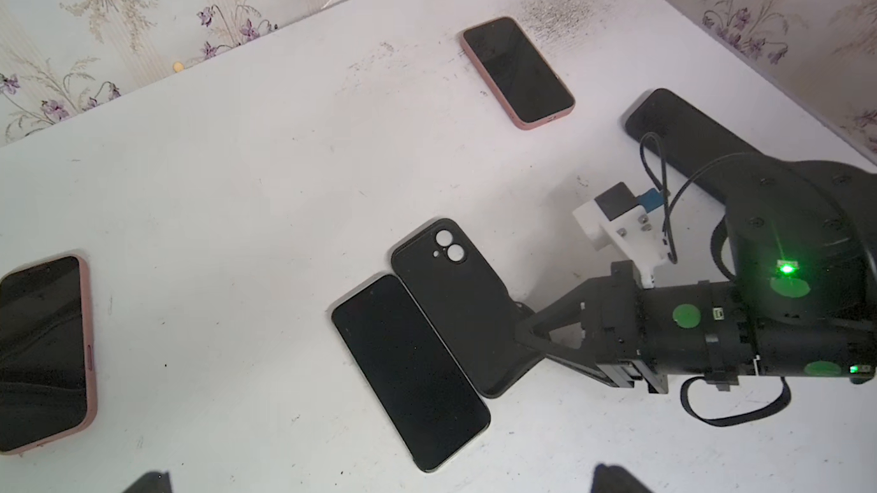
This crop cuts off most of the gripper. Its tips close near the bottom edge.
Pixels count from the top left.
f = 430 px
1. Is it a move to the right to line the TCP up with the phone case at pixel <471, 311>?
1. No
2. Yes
2. Yes
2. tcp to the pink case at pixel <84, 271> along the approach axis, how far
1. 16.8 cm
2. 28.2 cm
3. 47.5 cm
2. 28.2 cm
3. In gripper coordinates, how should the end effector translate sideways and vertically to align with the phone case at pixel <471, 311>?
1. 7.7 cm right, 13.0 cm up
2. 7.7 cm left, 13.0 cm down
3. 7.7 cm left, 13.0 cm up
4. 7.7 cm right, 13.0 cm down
4. 7.7 cm right, 13.0 cm down
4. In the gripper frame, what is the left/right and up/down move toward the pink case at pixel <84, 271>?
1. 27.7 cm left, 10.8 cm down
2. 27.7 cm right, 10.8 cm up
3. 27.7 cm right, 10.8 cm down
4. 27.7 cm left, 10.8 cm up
1. 27.7 cm left, 10.8 cm down
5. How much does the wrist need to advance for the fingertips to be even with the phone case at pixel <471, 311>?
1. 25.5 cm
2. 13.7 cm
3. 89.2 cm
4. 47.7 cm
1. 25.5 cm
